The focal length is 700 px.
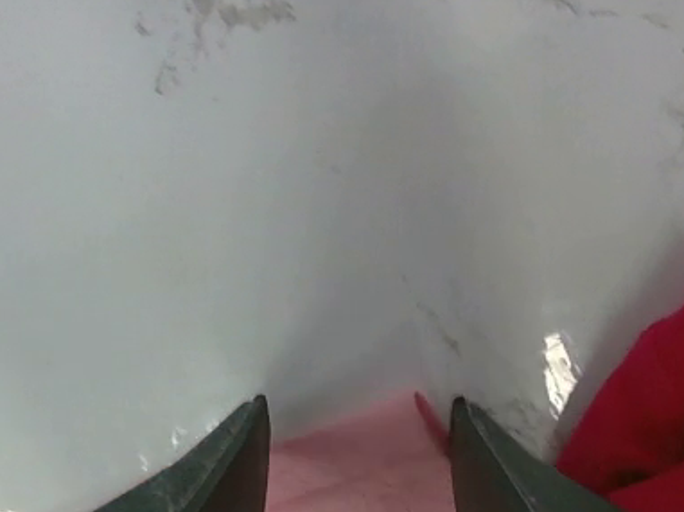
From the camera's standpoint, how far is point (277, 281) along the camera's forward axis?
153 millimetres

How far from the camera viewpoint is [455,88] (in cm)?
14.6

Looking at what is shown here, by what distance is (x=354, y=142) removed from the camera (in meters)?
0.15

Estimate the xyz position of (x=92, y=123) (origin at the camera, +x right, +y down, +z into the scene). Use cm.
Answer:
(-5.4, -2.8, 15.6)

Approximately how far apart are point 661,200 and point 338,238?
0.219ft

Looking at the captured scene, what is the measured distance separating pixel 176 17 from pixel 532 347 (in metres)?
0.10

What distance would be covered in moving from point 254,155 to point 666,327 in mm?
90

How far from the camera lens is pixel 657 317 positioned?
0.14 meters

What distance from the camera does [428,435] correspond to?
0.494 ft

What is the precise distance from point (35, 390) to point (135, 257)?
40 millimetres

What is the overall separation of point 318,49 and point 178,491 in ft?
0.31

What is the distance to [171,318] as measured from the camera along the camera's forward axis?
0.514 feet

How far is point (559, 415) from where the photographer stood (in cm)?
14.7

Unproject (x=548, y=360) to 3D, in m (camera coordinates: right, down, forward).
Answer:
(0.044, 0.022, 0.146)

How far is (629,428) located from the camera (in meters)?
0.13

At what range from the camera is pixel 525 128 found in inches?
5.69

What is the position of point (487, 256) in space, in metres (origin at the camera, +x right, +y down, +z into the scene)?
(0.031, 0.000, 0.147)

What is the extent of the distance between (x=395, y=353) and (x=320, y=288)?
21mm
